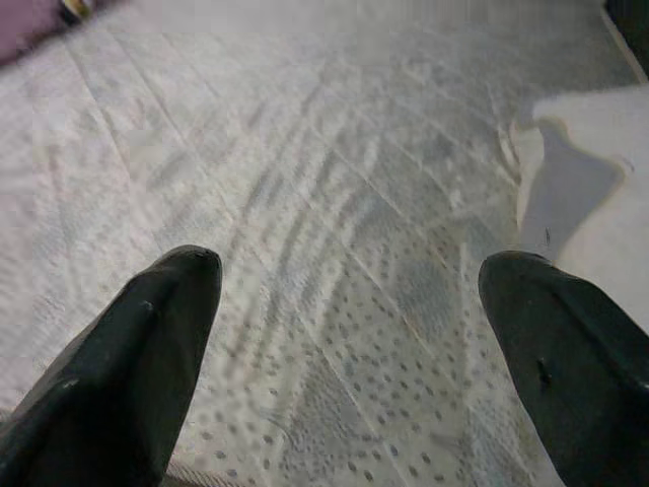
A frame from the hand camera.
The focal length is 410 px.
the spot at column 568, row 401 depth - 2.7 inches.
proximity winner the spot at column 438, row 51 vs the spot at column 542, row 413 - The spot at column 542, row 413.
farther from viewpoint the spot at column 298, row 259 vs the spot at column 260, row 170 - The spot at column 260, row 170.
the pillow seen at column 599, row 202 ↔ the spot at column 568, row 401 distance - 15.4 inches.
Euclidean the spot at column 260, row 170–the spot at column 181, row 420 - 21.1 inches.
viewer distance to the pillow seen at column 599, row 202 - 15.3 inches.
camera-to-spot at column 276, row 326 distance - 16.8 inches.
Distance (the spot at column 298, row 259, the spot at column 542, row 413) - 16.5 inches.
